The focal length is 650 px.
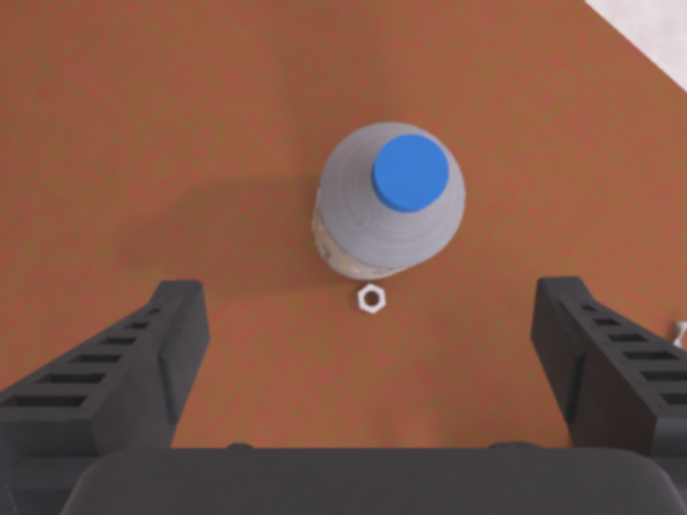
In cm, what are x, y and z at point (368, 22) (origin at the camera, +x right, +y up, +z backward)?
(1.7, 15.7, -43.2)

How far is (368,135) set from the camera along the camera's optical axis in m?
0.298

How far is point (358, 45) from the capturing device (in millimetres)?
430

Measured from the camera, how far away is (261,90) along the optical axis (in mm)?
422

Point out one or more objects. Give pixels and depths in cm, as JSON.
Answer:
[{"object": "bottle", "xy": [388, 206], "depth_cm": 26.6}, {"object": "nut", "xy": [379, 298], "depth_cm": 40.9}]

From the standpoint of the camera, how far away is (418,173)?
25.7 cm

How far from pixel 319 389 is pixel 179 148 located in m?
0.178

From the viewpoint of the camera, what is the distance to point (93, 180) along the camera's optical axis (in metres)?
0.408

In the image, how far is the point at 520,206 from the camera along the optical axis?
1.406 ft

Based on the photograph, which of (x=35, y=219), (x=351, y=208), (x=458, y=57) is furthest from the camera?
(x=458, y=57)

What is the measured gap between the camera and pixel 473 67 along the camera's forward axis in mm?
435

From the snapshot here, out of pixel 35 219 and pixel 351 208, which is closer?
pixel 351 208

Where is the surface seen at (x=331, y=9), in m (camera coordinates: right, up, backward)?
(-0.008, 0.165, -0.431)

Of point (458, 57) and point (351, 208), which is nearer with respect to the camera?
point (351, 208)

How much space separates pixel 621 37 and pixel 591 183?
0.105m

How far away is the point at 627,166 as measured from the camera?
437mm

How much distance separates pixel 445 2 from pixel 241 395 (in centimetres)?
29.3

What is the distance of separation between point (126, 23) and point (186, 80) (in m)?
0.054
